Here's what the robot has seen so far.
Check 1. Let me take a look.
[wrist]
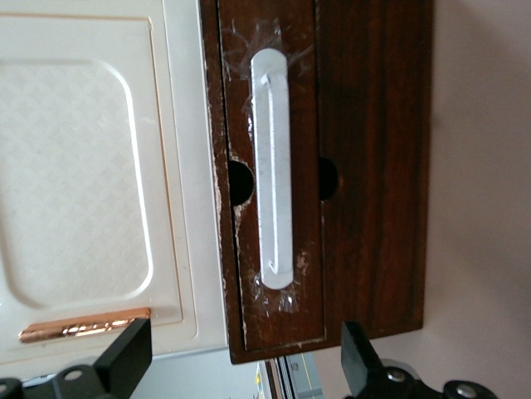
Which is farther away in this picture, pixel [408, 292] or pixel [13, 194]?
Pixel [408, 292] is further.
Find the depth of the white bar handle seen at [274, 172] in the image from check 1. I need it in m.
That's 0.271 metres.
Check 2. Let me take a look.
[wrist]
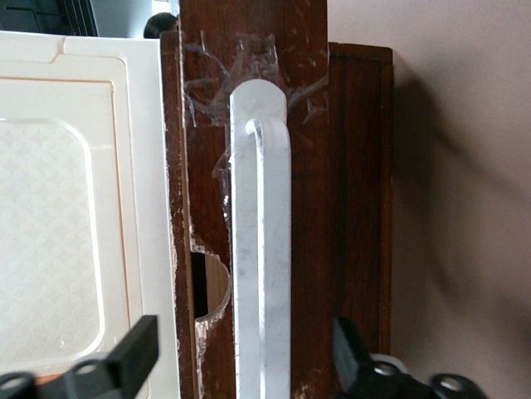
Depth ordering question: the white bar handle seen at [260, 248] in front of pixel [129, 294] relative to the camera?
Yes.
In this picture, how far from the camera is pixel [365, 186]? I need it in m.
Maybe 0.314 metres.
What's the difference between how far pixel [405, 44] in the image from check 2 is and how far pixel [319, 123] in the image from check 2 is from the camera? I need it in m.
Depth difference is 0.124 metres.
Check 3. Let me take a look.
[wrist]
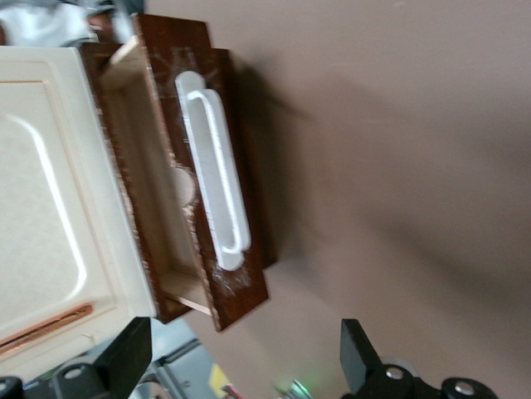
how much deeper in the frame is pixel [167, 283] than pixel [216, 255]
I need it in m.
Pixel [167, 283] is 0.087 metres farther back.
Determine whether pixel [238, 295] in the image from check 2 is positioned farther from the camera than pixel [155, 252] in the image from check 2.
No.
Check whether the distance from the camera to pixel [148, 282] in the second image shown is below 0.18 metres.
No.
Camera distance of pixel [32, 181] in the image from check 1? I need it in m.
It's roughly 0.261 metres from the lens.
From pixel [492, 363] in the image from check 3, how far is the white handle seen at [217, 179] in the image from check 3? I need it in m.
Around 0.349 metres, point to point.
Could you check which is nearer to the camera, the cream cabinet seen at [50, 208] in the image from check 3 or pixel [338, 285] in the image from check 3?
The cream cabinet seen at [50, 208] in the image from check 3 is the nearer one.
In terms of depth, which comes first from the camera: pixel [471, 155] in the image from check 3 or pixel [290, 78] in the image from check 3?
Pixel [471, 155] in the image from check 3 is closer to the camera.
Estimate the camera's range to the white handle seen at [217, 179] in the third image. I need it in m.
About 0.325 metres from the camera.
